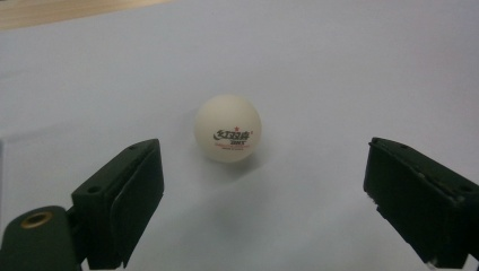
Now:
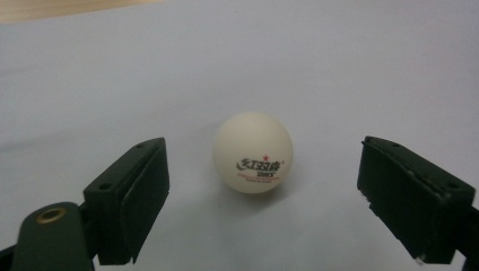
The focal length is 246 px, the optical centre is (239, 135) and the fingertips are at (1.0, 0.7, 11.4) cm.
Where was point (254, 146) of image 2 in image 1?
[227, 120]
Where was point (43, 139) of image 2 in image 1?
[44, 134]
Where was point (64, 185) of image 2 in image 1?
[63, 181]
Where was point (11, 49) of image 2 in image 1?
[12, 53]
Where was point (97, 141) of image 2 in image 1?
[95, 136]
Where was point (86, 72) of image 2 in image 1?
[82, 73]
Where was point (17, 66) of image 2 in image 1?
[18, 68]
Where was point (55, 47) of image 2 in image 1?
[53, 51]
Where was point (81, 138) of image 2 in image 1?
[80, 133]
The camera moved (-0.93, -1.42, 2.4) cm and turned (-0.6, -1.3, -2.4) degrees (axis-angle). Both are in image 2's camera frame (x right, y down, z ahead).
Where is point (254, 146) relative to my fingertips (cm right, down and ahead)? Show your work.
Match in image 1: (227, 120)
Lens distortion: small
With the camera's turn undone = (227, 120) rotated by (0.6, 1.3, 2.4) degrees = (233, 117)
Disparity in y = 117 − 146 = -29 px
Pixels from centre = 117 − 135 = -18 px
Depth = (focal length × move down − pixels from centre × move ahead) ÷ disparity = (246 × (-1.42) − (-18) × 2.4) ÷ (-29) = (-349.32 − (-43.2)) ÷ (-29) = -306.12 ÷ (-29) = 10.6 cm
Right of the camera = (x − centre x) × depth ÷ focal length = (254 − 239) × 10.6 ÷ 246 = 0.6 cm
Down from the camera = (y − centre y) × depth ÷ focal length = (146 − 135) × 10.6 ÷ 246 = 0.5 cm
Offset = (right, down, depth) − fingertips = (0.6, 0.5, 10.6) − (1.0, 0.7, 11.4) = (-0.4, -0.2, -0.8) cm
Between the fingers? yes
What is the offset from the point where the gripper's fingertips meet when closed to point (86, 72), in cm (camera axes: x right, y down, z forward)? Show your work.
Match in image 1: (82, 73)
Lens distortion: small
With the camera's turn undone = (82, 73) rotated by (0.6, 1.3, 2.4) degrees = (92, 65)
Disparity in y = 65 − 72 = -7 px, too small to triangulate
Depth by eye ≈ 17.0 cm
Right of the camera = (x − centre x) × depth ÷ focal length = (86 − 239) × 17.0 ÷ 246 = -10.6 cm
Down from the camera = (y − centre y) × depth ÷ focal length = (72 − 135) × 17.0 ÷ 246 = -4.4 cm
Offset = (right, down, depth) − fingertips = (-10.6, -4.4, 17.0) − (1.0, 0.7, 11.4) = (-11.6, -5.1, 5.6) cm
Between the fingers? no
